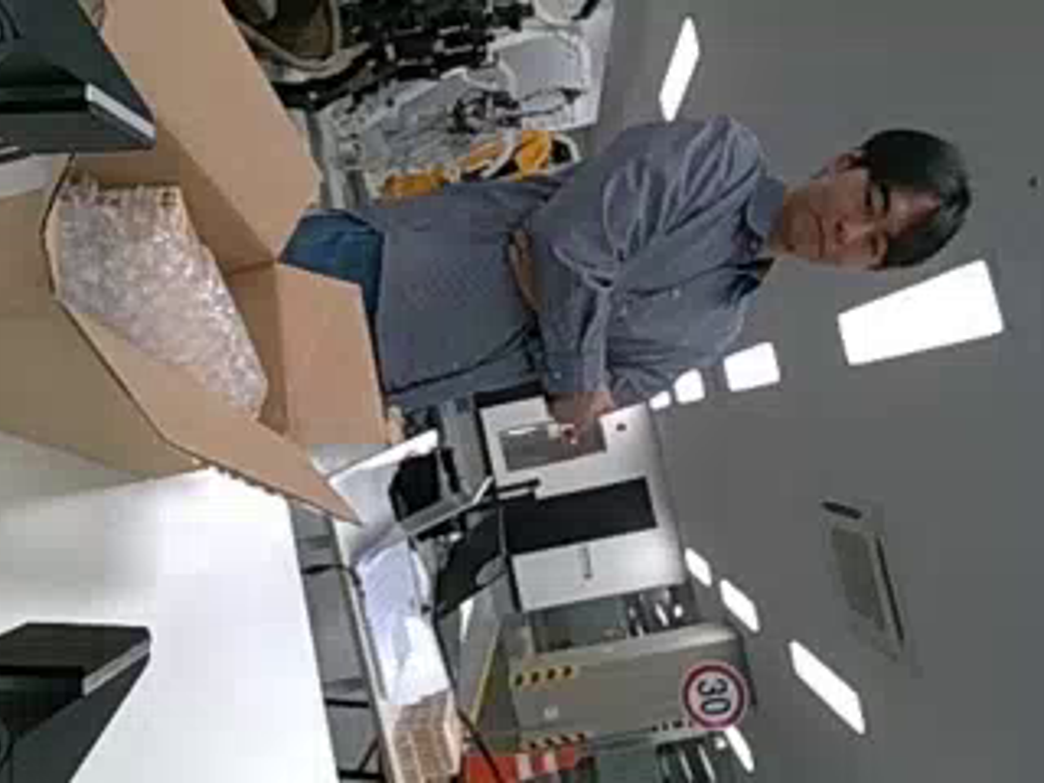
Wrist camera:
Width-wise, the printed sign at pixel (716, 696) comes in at 0.44m.
